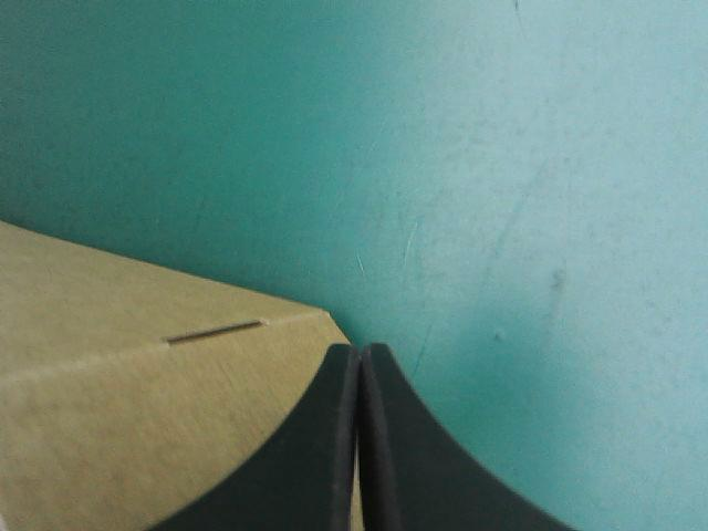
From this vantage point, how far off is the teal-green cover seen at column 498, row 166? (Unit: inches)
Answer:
10.6 inches.
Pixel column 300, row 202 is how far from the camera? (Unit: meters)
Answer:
0.296 meters.
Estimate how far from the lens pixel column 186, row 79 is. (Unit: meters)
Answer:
0.326 meters.
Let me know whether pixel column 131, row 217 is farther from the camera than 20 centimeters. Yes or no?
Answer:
Yes.
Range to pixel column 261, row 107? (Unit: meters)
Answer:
0.311 meters.
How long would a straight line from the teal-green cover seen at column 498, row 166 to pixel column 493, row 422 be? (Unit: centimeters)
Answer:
12.2 centimeters.
